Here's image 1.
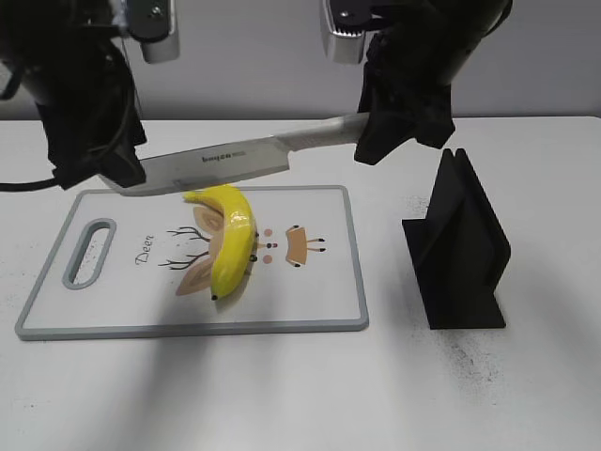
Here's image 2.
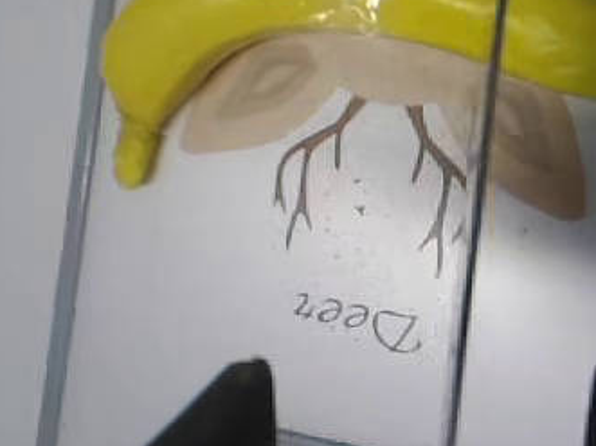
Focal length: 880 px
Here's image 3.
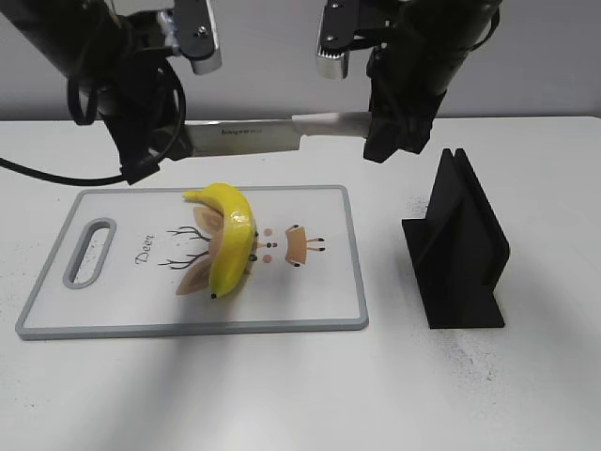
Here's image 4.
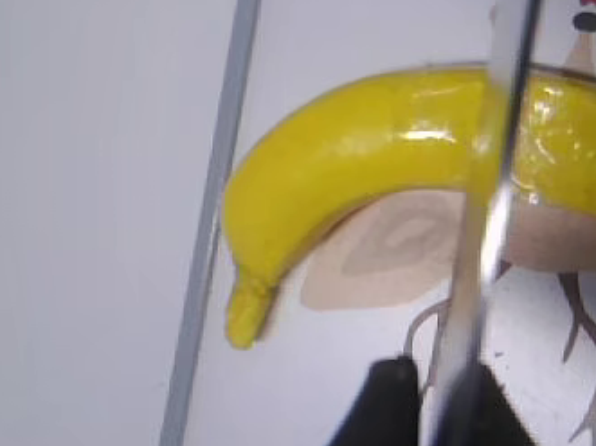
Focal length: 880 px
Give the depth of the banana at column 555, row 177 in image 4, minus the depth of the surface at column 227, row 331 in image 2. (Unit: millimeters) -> -100
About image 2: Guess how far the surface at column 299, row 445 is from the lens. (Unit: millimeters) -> 317
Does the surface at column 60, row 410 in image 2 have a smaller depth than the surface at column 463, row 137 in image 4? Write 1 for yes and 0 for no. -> 0
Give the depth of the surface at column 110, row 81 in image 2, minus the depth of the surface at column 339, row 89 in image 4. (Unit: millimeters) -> 42
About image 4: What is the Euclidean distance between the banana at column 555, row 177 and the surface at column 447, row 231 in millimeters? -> 46
